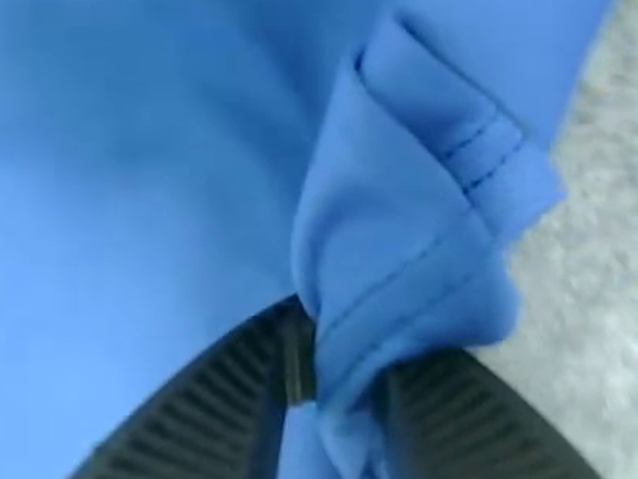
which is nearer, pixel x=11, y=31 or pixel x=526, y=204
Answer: pixel x=526, y=204
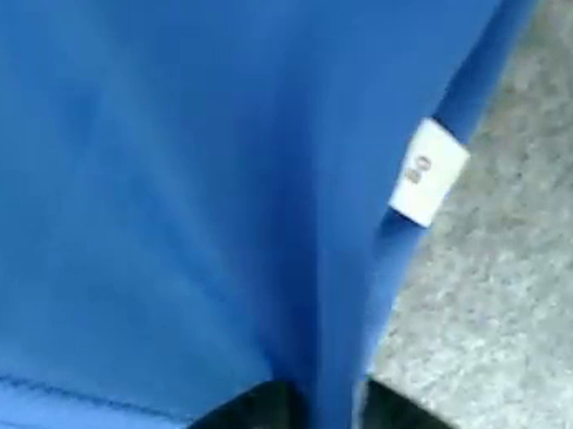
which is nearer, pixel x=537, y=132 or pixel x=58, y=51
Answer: pixel x=58, y=51
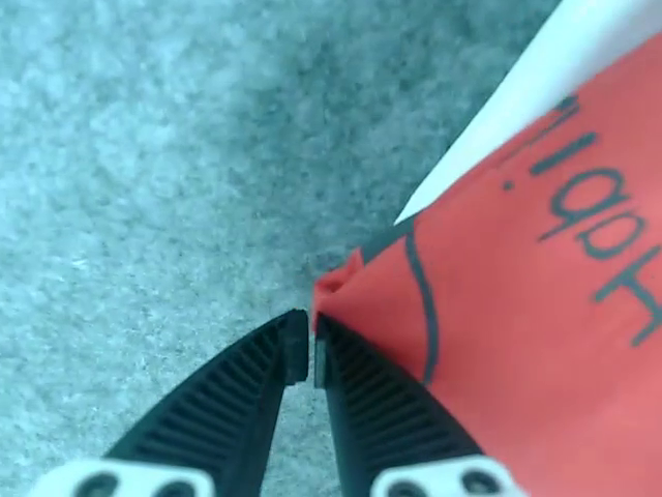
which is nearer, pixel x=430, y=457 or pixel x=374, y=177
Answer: pixel x=430, y=457
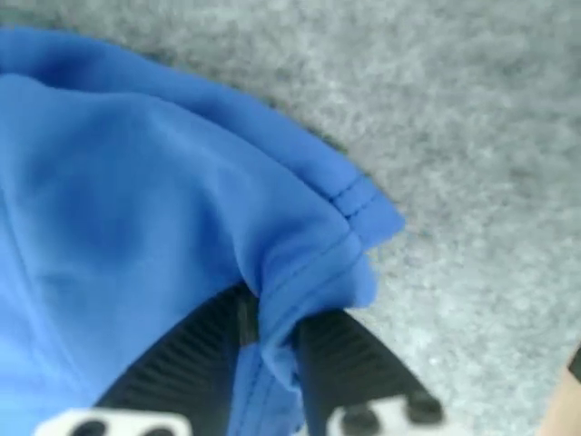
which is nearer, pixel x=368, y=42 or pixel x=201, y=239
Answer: pixel x=368, y=42
